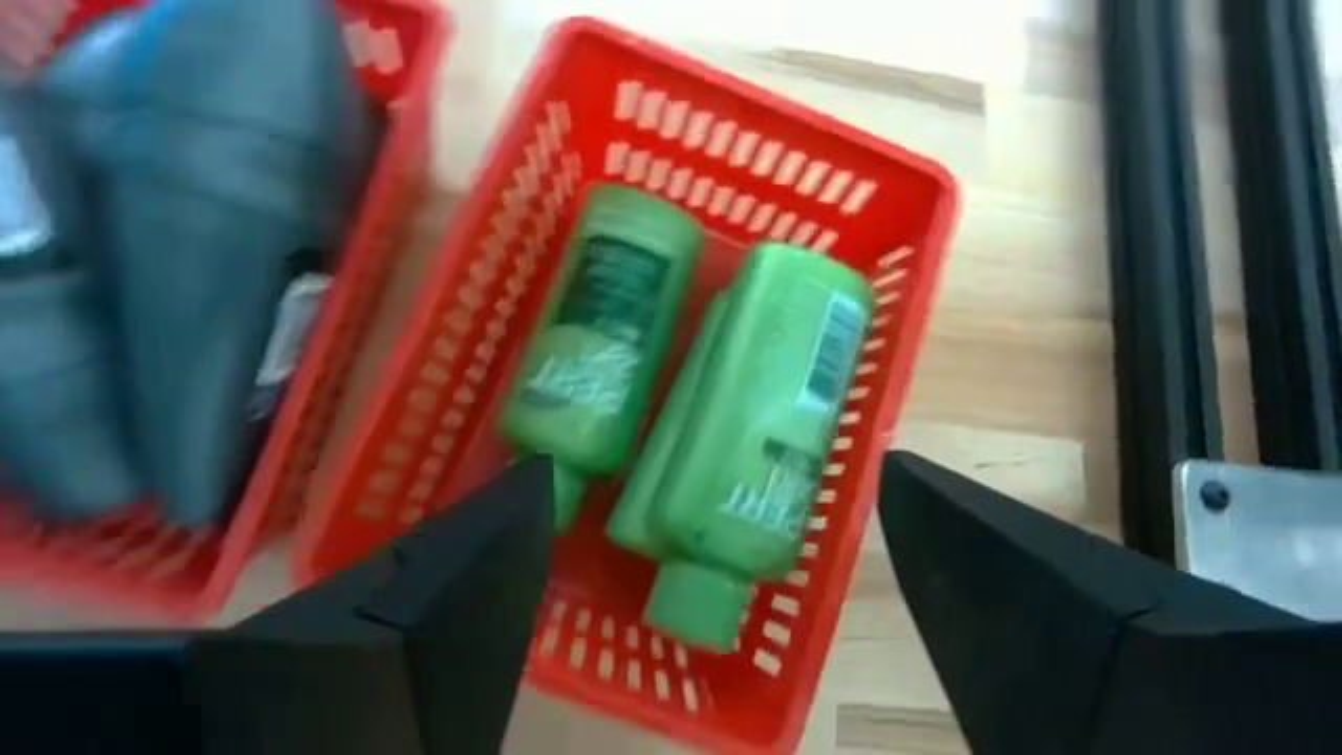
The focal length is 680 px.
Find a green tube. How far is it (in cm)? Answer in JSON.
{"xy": [598, 344], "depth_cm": 18.9}
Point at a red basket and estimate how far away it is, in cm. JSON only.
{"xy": [128, 558], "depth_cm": 14.1}
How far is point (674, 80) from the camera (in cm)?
18.0
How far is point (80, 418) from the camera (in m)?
0.137
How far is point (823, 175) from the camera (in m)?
0.196
